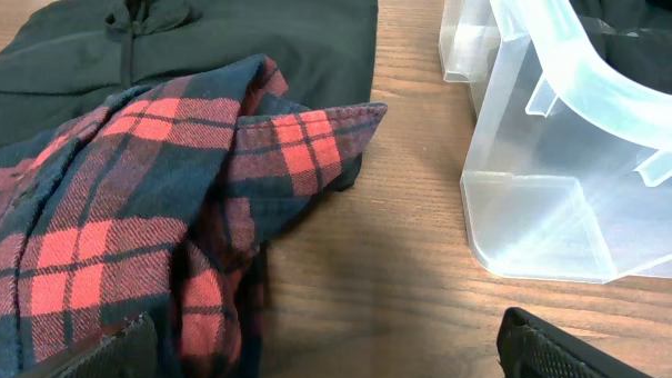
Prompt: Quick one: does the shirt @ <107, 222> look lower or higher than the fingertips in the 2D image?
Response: higher

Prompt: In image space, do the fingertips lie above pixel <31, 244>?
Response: no

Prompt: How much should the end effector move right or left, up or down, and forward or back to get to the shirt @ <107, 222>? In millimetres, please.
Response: left 69 mm, then up 14 mm, then forward 32 mm

